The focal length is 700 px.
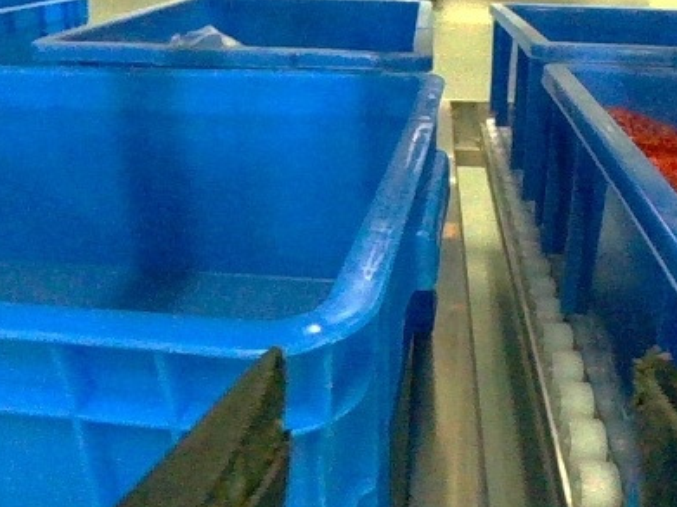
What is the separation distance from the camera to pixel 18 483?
0.721 feet

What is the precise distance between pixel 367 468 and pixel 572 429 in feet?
0.751

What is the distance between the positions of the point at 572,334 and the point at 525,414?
7.0 cm

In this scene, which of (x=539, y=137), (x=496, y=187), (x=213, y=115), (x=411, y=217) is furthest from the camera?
(x=496, y=187)

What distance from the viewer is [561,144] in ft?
1.778

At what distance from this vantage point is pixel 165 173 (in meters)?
0.522

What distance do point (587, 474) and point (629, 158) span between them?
180 mm

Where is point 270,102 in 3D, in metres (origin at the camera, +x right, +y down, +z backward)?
(-0.047, -0.106, -0.482)

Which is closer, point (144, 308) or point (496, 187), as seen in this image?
point (144, 308)

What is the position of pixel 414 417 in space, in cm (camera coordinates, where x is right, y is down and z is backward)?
(4.2, 9.0, -38.5)

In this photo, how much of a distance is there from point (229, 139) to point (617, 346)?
0.297 metres

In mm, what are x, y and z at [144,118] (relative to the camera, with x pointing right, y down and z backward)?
(-140, -99, -506)

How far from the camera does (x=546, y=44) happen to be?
578 mm

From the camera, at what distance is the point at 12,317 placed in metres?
0.188

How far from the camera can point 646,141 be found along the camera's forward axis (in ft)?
1.727

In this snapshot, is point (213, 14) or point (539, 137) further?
point (213, 14)

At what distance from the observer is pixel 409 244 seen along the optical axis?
0.264 m

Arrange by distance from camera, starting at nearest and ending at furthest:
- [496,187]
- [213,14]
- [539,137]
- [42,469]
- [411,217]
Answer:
[42,469] → [411,217] → [539,137] → [496,187] → [213,14]

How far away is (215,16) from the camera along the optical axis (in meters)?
1.024

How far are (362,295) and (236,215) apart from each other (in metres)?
0.341

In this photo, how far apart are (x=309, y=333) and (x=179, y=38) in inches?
28.46

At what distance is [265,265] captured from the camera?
0.538 meters

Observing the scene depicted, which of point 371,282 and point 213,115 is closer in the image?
point 371,282
